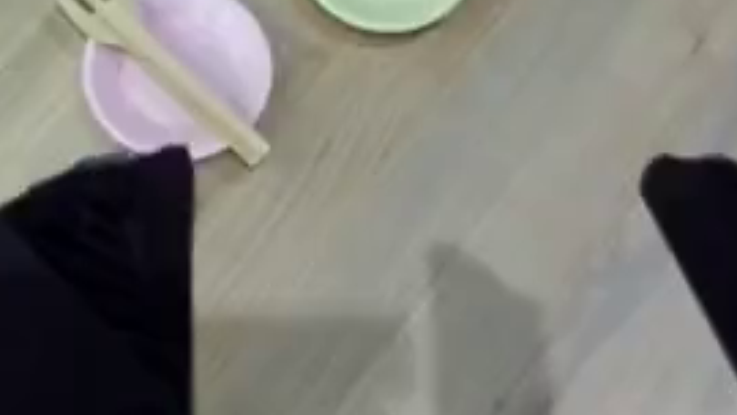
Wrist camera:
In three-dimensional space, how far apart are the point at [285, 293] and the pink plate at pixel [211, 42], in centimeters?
Close to 10.9 centimeters.
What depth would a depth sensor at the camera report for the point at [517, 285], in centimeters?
Roughly 42.2 centimeters from the viewpoint.
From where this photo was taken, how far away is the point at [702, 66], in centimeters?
Depth: 45.6 centimeters.
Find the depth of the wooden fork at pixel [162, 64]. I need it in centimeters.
39.8 centimeters.
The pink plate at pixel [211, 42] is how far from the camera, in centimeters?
Maybe 41.3 centimeters.
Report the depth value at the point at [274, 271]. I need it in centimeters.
Depth: 40.5 centimeters.
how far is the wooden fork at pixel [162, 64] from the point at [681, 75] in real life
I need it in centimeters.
About 22.3 centimeters apart.
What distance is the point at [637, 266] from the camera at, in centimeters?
The depth is 43.3 centimeters.
